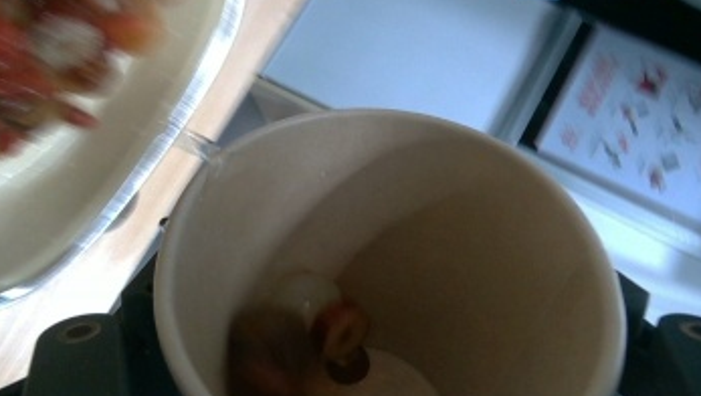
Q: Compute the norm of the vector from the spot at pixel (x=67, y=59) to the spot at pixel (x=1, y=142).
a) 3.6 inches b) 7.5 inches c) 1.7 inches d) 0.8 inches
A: c
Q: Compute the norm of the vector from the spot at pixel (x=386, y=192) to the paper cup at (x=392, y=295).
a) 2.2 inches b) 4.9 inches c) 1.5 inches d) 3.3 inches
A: c
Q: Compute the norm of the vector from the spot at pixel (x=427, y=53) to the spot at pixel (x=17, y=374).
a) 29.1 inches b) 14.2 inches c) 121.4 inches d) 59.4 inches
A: d
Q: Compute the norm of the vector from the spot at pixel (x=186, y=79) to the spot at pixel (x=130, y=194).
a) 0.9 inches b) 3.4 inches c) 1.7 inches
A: c
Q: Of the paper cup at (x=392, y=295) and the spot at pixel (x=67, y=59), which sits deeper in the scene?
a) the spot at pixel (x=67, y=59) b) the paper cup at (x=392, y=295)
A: b
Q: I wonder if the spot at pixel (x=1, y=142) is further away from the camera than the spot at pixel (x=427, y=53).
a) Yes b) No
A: b
